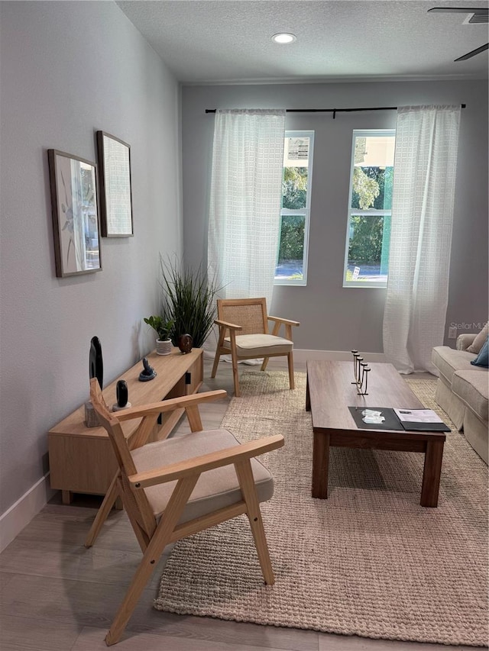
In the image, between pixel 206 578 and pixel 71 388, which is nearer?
pixel 206 578

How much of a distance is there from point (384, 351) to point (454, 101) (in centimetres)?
242

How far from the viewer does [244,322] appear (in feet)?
13.7

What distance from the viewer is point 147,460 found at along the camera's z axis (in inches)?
68.2

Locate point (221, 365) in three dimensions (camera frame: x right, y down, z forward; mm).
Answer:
(-228, 409, 4496)

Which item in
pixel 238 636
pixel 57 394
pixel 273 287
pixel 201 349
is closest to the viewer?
pixel 238 636

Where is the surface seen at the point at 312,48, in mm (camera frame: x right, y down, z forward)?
(526, -2157, 3461)

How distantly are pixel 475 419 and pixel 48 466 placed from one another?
2474mm

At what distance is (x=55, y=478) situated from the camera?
2.12 meters

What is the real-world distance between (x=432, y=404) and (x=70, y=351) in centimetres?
271

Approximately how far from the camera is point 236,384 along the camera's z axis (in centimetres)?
361

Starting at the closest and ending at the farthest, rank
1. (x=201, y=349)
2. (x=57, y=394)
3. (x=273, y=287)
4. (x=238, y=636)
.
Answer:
1. (x=238, y=636)
2. (x=57, y=394)
3. (x=201, y=349)
4. (x=273, y=287)

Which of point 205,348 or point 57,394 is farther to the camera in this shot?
point 205,348

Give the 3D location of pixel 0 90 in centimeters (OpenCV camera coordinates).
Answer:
(-97, -94, 177)

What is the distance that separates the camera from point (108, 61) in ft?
8.95

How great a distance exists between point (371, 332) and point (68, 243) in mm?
3197

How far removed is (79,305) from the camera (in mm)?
2473

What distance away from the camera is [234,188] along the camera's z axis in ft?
14.4

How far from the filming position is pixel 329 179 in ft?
14.3

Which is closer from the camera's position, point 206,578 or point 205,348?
point 206,578

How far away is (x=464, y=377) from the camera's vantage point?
2.88 metres

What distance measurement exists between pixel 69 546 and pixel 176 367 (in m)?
1.43

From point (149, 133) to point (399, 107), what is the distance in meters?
2.31
